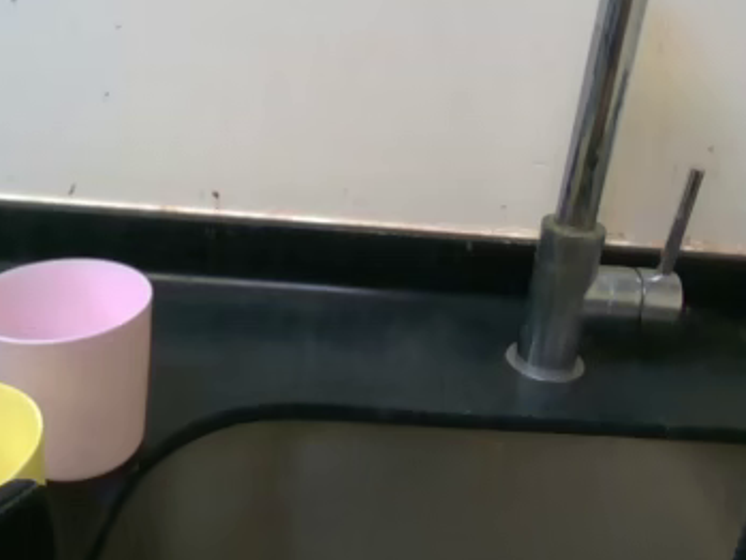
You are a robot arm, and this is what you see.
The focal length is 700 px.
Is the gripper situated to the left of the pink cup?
no
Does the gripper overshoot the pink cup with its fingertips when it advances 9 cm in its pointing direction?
no
